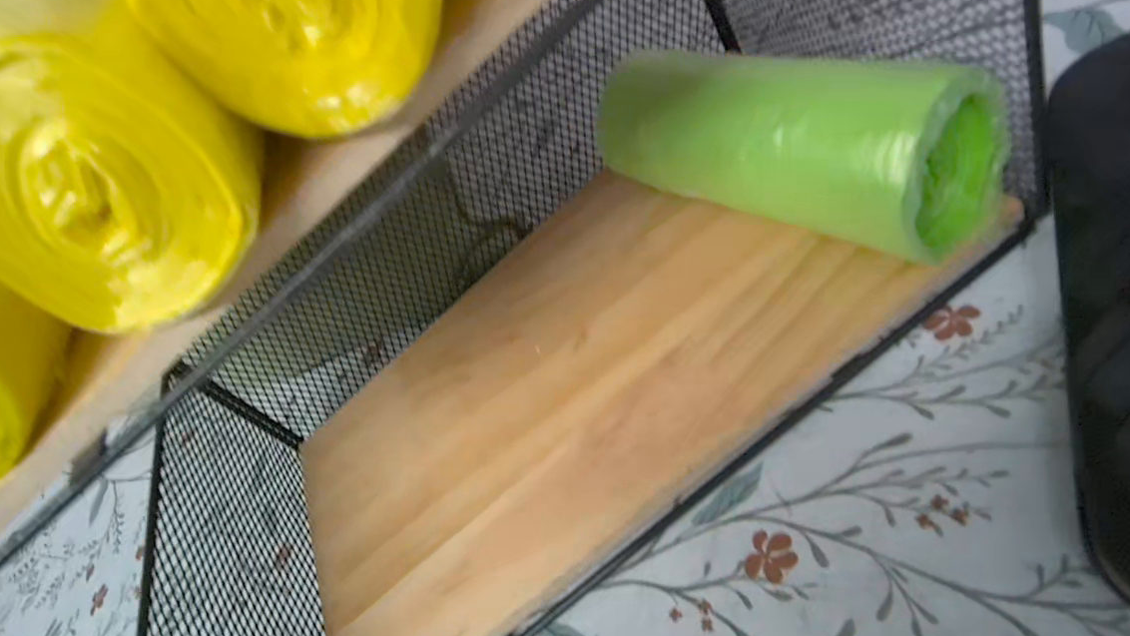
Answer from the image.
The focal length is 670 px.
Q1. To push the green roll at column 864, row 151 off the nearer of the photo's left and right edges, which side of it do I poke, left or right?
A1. Left.

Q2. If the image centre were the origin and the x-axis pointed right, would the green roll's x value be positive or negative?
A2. Positive.

